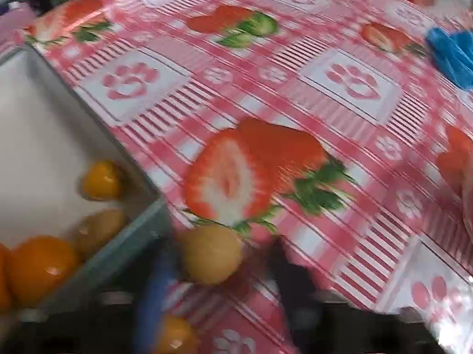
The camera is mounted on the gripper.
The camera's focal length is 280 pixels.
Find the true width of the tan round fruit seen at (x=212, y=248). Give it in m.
Something like 0.024m.
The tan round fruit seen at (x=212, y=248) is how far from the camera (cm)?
It's about 11.0cm away.
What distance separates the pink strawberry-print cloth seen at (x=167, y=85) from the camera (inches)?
The camera is 7.7in from the pink strawberry-print cloth seen at (x=167, y=85).
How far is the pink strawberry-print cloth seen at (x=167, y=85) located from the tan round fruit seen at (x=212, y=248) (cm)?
Around 13.3cm, point to point.
